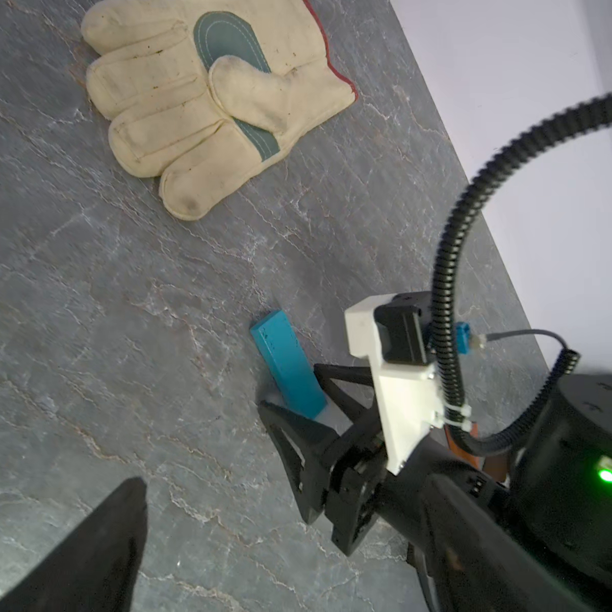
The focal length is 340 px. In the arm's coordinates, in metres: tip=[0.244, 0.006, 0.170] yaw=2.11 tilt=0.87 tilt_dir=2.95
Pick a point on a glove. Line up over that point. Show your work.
Glove: at (214, 79)
Where the gripper would land: (125, 415)
Gap right in the picture ≈ 0.040 m
Gap up in the picture ≈ 0.219 m
Picture right, in the arm's axes = (cos(yaw), sin(yaw)) = (cos(2.11), sin(2.11)) = (-0.513, 0.858)
Picture up, in the arm's axes = (-sin(yaw), cos(yaw)) = (-0.858, -0.513)
Move = gap right × picture right + gap up × picture up = 0.040 × (-0.513, 0.858) + 0.219 × (-0.858, -0.513) = (-0.208, -0.078) m
Goal = tip + move = (0.244, 0.006) + (-0.208, -0.078) = (0.036, -0.072) m
Distance to move = √((-0.208)² + (-0.078)²) = 0.222 m
Lined up already (within 0.02 m)? 0.222 ≥ 0.02, so no
